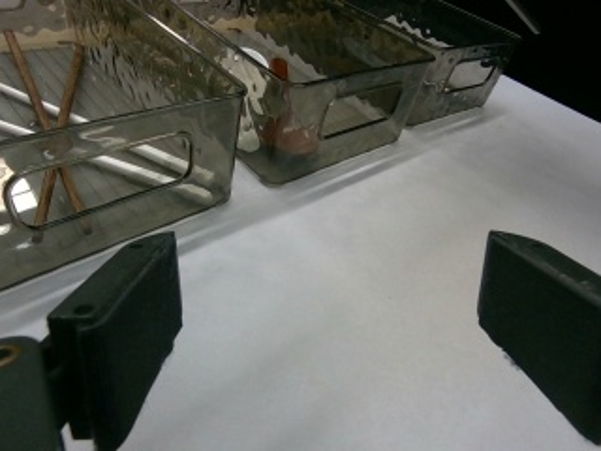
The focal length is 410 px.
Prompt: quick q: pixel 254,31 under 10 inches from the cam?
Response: No

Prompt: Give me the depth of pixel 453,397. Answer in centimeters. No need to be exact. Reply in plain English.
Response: The camera sees pixel 453,397 at a depth of 20 centimeters.

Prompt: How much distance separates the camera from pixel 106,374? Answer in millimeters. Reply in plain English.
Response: The range from the camera to pixel 106,374 is 64 millimeters.

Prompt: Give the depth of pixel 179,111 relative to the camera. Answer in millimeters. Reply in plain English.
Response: Measured from the camera, pixel 179,111 is 190 millimeters away.

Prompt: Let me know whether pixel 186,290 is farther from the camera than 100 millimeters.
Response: Yes

